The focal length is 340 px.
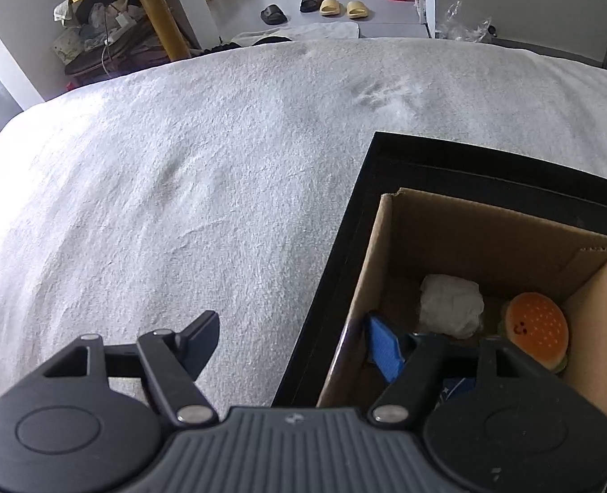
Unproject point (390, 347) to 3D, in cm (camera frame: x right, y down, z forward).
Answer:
(3.0, 3.5, 10.8)

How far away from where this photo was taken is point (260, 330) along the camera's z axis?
0.767 ft

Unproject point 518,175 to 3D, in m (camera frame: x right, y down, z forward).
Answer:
(0.192, -0.061, 0.246)

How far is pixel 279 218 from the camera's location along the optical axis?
0.289 m

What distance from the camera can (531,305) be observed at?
168 mm

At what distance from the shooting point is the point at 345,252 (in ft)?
0.789

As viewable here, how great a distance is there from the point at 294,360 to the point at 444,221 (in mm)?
120

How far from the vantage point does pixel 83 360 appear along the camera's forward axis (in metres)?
0.079

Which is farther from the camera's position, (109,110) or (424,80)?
(109,110)

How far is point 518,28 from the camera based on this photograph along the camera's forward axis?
0.898 m

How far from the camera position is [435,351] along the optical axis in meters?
0.089

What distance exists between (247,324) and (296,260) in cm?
6.2

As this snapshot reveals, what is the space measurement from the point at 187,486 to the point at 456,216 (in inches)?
6.32

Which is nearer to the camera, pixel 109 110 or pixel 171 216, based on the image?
pixel 171 216

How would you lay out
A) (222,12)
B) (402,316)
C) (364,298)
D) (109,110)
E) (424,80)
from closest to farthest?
(364,298)
(402,316)
(424,80)
(109,110)
(222,12)

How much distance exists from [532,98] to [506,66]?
77 millimetres

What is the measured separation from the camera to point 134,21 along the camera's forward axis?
3.061 feet

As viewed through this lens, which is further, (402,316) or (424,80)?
(424,80)

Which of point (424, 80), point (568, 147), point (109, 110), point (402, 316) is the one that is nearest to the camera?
point (402, 316)

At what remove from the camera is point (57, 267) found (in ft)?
1.067

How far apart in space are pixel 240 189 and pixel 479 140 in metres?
0.250

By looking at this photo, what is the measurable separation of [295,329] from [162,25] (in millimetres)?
991

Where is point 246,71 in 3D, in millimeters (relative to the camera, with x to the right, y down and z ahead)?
(-84, -263, 445)
